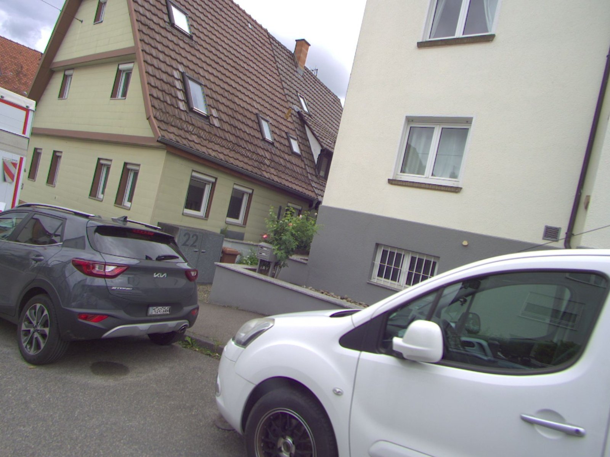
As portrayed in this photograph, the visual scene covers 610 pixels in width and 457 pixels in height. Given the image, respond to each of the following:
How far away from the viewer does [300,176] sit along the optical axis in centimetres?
1387

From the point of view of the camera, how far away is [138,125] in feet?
32.8

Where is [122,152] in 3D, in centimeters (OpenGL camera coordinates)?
(-499, 201, -1041)

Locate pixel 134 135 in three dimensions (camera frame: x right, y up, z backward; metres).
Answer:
(-4.49, 2.35, -9.99)

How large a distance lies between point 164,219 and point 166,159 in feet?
4.70

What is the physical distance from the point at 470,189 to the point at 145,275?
19.3ft

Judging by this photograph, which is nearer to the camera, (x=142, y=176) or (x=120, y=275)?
(x=120, y=275)

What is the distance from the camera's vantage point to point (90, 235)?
3.79 m

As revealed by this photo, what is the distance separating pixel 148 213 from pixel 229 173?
2.47m

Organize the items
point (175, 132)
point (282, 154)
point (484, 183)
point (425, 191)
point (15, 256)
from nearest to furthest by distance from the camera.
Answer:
point (15, 256) → point (484, 183) → point (425, 191) → point (175, 132) → point (282, 154)

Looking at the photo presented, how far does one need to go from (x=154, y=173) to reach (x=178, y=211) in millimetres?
1075

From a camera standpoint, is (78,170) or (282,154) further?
(282,154)

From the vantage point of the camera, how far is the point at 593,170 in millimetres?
6117

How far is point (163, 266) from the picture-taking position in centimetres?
416

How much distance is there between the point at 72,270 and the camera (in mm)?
3542

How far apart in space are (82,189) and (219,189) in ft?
14.6

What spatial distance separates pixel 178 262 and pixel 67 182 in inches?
395

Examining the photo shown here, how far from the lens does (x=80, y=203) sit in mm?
11455

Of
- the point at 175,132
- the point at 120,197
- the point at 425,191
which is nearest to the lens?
the point at 425,191

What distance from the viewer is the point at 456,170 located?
773cm

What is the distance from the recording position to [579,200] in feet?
19.9

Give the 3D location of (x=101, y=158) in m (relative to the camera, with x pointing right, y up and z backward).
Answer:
(-5.97, 1.96, -11.13)

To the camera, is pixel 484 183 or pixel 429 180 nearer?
pixel 484 183
